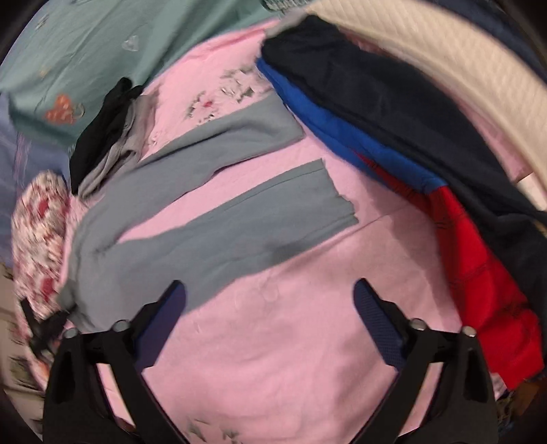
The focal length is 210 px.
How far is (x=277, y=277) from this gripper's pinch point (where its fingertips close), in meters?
0.062

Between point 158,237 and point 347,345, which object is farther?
point 158,237

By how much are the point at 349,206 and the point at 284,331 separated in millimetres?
127

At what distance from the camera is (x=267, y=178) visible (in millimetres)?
233

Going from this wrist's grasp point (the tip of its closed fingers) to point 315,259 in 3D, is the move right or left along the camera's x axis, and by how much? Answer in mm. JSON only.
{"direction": "right", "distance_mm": 38}

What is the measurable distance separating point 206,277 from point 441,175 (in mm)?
245

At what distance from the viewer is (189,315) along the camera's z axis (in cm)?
20.6

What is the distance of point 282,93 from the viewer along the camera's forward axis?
9.97 inches

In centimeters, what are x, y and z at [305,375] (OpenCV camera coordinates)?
(2.8, 12.5, 14.2)

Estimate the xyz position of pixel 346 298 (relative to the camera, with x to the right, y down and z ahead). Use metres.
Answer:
(0.062, 0.061, 0.160)

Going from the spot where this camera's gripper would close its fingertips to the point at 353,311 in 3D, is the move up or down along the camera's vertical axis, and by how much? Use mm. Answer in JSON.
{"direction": "down", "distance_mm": 34}

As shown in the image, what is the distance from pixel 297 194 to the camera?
21.0 cm

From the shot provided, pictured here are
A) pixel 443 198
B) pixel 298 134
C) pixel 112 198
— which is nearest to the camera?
pixel 443 198

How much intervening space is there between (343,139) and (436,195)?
115mm

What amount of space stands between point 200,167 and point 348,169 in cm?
19.1

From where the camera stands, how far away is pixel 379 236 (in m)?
0.170

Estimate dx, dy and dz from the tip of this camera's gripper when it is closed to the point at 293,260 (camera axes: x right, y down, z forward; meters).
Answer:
(0.018, -0.004, 0.061)

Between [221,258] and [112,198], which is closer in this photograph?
[221,258]

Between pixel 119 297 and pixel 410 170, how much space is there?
408 millimetres

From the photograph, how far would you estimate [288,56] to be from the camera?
9.74 inches

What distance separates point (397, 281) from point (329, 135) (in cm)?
16.7

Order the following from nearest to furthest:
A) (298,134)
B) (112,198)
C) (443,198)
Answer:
1. (443,198)
2. (298,134)
3. (112,198)

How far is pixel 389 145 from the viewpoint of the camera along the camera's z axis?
0.166 meters

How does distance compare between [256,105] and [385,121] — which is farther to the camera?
[256,105]

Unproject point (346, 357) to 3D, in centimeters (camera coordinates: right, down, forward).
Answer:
(6.0, 10.6, 13.7)

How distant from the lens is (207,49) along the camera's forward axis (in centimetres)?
35.1

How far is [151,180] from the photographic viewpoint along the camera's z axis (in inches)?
11.84
